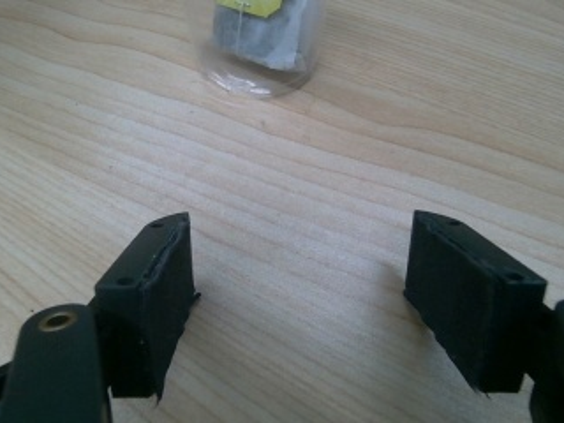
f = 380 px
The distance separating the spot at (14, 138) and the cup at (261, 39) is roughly 4 in.
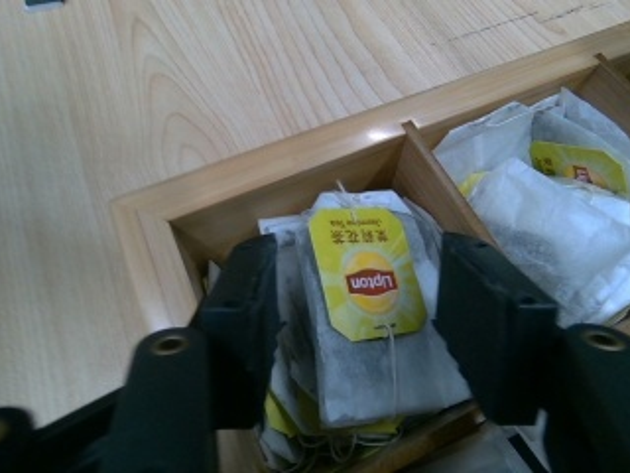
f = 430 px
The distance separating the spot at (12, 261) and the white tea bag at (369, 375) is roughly 6 in.
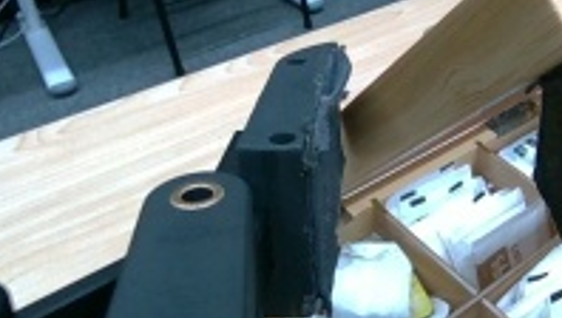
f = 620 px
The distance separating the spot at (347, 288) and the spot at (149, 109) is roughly 11 in.
